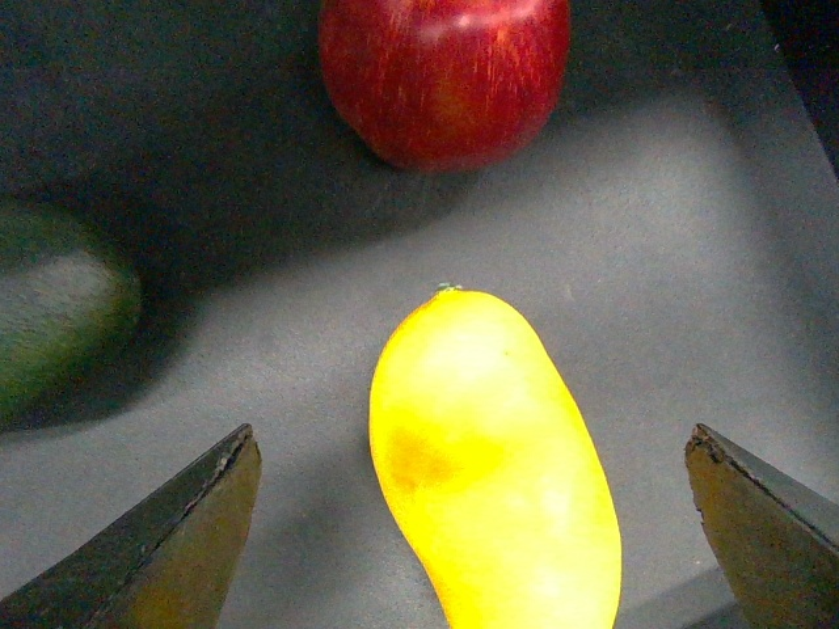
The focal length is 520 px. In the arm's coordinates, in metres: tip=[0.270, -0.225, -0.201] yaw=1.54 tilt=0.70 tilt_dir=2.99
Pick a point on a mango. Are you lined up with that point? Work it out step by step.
Mango: pixel (492, 434)
Spot straight below the gripper: (440, 432)
Gap right in the image ~ 0.012 m
Gap up in the image ~ -0.001 m
Image right, in the arm's axes = (cos(yaw), sin(yaw)) = (cos(1.54), sin(1.54)) = (0.031, 1.000)
Image up, in the arm's axes = (-sin(yaw), cos(yaw)) = (-1.000, 0.031)
Move = gap right * image right + gap up * image up = 0.012 * (0.031, 1.000) + (-0.001) * (-1.000, 0.031) = (0.001, 0.012) m
Target = tip + move = (0.270, -0.225) + (0.001, 0.012) = (0.271, -0.213) m
Distance to move = sqrt(0.001**2 + 0.012**2) = 0.012 m
Lined up (within 0.02 m)? 0.012 < 0.02, so yes
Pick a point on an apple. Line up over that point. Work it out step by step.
Apple: pixel (446, 67)
Spot straight below the gripper: (440, 432)
Gap right in the image ~ -0.002 m
Gap up in the image ~ 0.085 m
Image right, in the arm's axes = (cos(yaw), sin(yaw)) = (cos(1.54), sin(1.54)) = (0.031, 1.000)
Image up, in the arm's axes = (-sin(yaw), cos(yaw)) = (-1.000, 0.031)
Move = gap right * image right + gap up * image up = -0.002 * (0.031, 1.000) + 0.085 * (-1.000, 0.031) = (-0.085, 0.001) m
Target = tip + move = (0.270, -0.225) + (-0.085, 0.001) = (0.185, -0.224) m
Distance to move = sqrt((-0.085)**2 + 0.001**2) = 0.085 m
Lined up before moving (within 0.02 m)? 0.085 >= 0.02, so no
